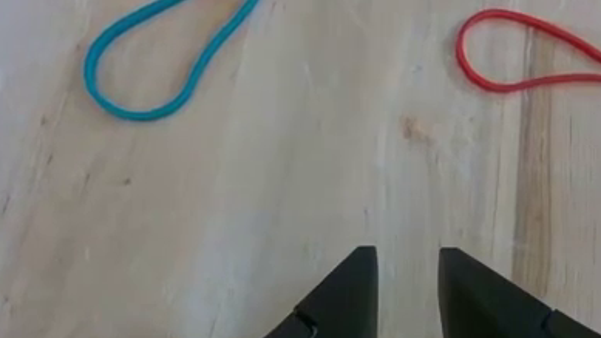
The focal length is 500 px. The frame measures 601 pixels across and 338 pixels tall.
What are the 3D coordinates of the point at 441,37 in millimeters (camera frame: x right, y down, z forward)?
(45, -42, 157)

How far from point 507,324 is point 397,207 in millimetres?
74

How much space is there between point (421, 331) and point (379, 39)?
3.47 inches

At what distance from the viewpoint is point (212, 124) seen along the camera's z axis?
148 mm

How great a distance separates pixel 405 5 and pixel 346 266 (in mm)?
101

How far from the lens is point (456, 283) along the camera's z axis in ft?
0.291

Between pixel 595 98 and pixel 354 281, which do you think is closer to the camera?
pixel 354 281

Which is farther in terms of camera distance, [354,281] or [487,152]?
[487,152]

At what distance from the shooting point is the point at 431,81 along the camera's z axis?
0.152 meters

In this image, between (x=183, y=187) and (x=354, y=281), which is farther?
(x=183, y=187)

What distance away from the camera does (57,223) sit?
5.52 inches

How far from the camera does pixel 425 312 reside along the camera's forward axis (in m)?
0.133

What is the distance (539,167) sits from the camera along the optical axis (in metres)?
0.145

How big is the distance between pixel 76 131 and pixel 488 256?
120mm

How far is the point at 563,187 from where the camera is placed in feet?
0.469

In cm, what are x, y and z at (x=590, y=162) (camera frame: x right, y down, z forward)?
(9.0, -0.2, 14.5)

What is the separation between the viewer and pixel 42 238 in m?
0.139

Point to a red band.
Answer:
(577, 42)
